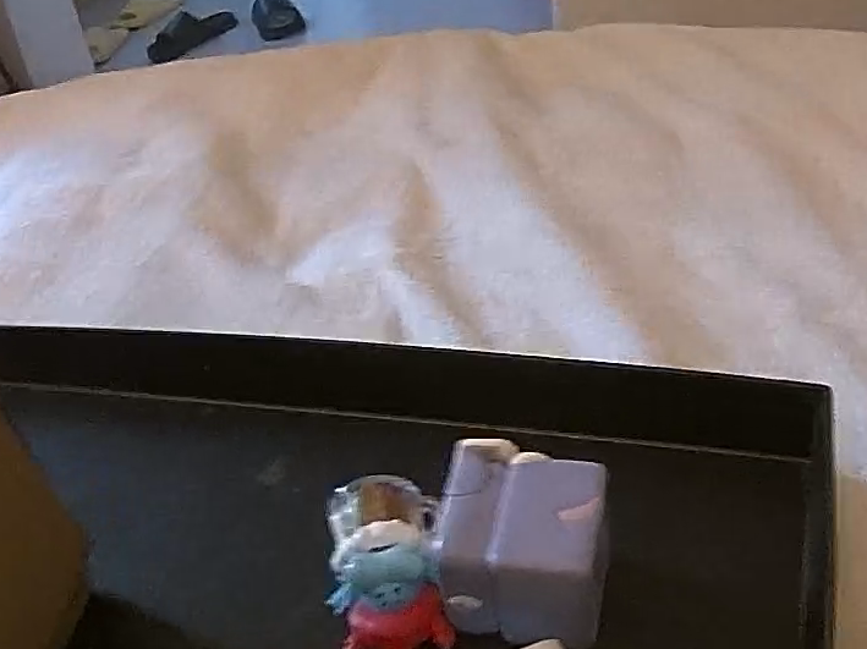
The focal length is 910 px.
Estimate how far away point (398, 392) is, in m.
0.334
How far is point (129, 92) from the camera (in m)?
0.682
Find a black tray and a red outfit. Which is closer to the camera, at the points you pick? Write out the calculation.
Black tray: pixel (193, 455), depth ≈ 34.6 cm
Red outfit: pixel (377, 632), depth ≈ 26.7 cm
Compare the depths: 26.7 < 34.6
Answer: red outfit
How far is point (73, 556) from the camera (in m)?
0.278
